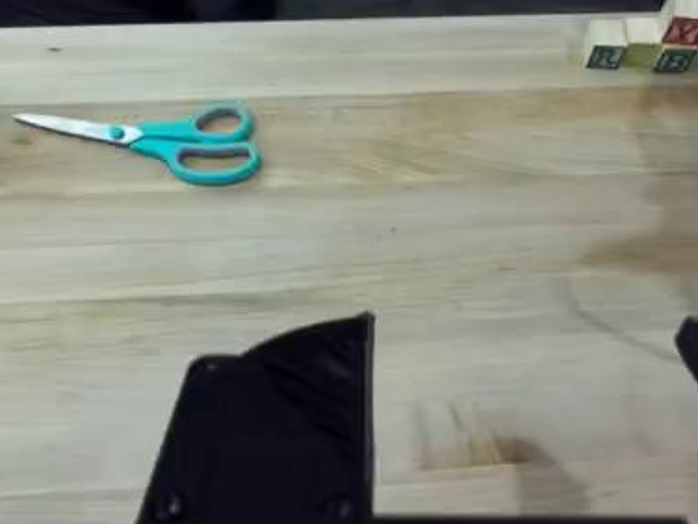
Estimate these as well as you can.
Query: At what distance from the camera does the point at (661, 235) appear? Tell me briefly.
Result: Estimated at 53.1 cm.
Query: Straight-line distance, the far-edge blocks at (684, 38) to the point at (140, 116)? Tell me briefly.
Result: Close to 46.8 cm.
Query: Say the depth of the far-edge blocks at (684, 38). Tell me briefly.
Result: The depth is 57.0 cm.
Query: Estimate the distance that separates the point at (160, 162) and the point at (54, 95). Tell me briefly.
Result: I'd say 11.9 cm.
Query: Say which is more distant from the camera: the point at (54, 95) or the point at (409, 300). Tell me briefly.
Result: The point at (54, 95) sits farther back.
